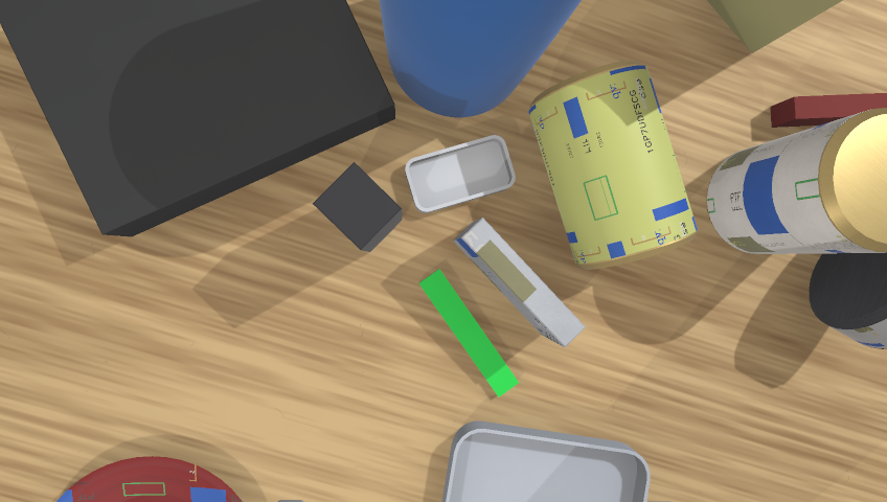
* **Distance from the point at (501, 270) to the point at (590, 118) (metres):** 0.098 m
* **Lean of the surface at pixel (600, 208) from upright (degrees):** 50°
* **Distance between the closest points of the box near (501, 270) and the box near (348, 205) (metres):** 0.037 m
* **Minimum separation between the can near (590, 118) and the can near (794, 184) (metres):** 0.034 m
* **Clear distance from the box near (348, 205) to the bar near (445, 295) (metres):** 0.037 m
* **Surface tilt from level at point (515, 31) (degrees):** 90°
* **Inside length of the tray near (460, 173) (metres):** 0.064 m
